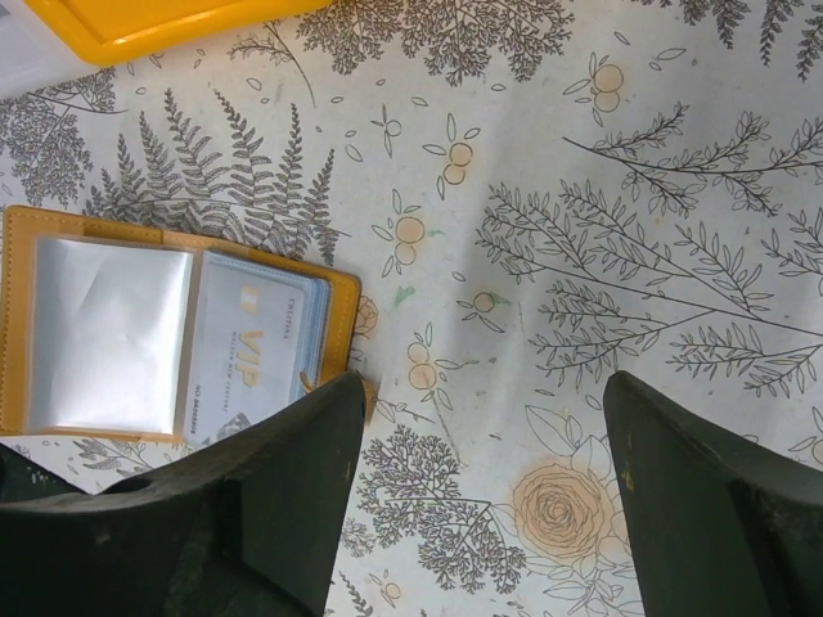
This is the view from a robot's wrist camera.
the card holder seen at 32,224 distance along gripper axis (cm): 8.8
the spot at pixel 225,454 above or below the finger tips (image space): below
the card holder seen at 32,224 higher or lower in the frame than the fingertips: higher
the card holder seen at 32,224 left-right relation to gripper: left
